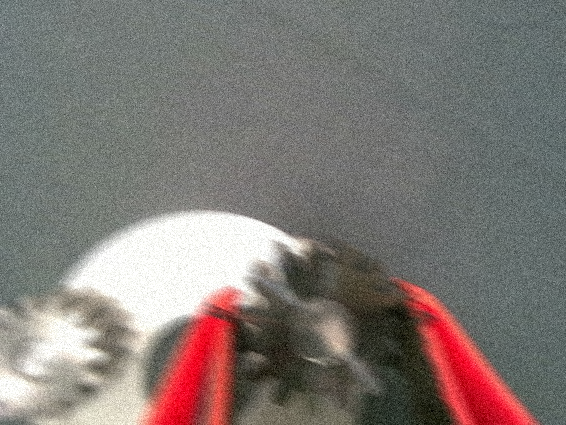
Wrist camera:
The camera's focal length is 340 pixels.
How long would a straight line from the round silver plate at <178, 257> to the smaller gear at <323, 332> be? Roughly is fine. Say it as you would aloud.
ninety millimetres
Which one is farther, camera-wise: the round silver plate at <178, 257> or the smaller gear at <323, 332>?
the round silver plate
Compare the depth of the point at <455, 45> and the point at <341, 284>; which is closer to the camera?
the point at <341, 284>
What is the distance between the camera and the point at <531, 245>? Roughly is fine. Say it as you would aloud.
one hundred seventy-six millimetres
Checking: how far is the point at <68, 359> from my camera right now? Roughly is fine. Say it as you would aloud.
one hundred fourteen millimetres
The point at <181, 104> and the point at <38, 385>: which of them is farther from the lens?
the point at <181, 104>
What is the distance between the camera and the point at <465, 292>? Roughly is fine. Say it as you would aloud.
one hundred seventy-one millimetres
